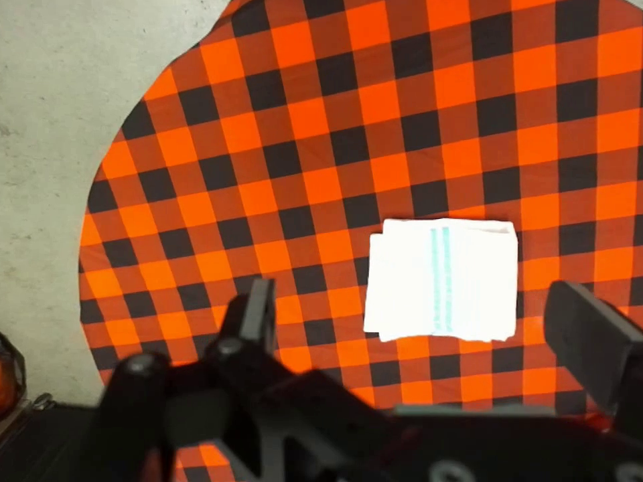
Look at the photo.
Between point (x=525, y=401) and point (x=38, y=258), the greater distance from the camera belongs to point (x=38, y=258).
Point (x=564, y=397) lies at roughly 662 millimetres from the camera.
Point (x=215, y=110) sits 571 millimetres from the camera.
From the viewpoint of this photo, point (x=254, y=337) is 123 millimetres away.
